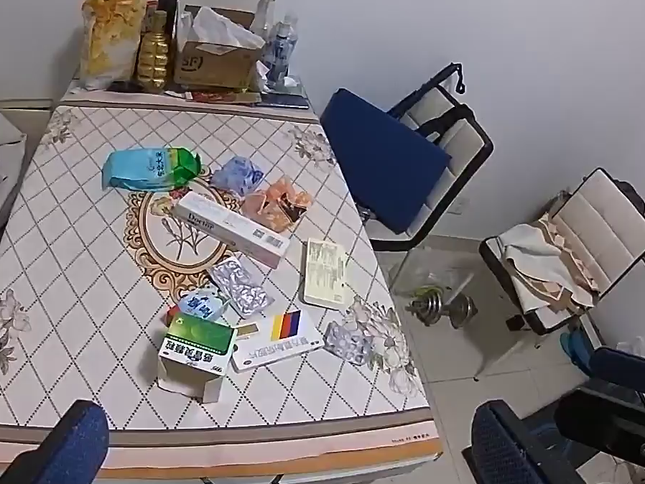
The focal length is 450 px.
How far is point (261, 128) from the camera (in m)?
1.08
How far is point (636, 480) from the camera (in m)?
1.54
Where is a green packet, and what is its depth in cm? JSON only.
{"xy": [150, 167], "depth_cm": 83.2}
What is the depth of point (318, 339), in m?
0.71
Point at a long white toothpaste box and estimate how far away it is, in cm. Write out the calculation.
Position in the image: (214, 219)
Edge pixels: (177, 201), (284, 255)
Size in the image = sqrt((284 - 177)**2 + (255 - 201)**2) = 120 px
Real size ~ 22.3 cm
Depth = focal length * real size / size in the image = 450 * 22.3 / 120 = 83.6 cm
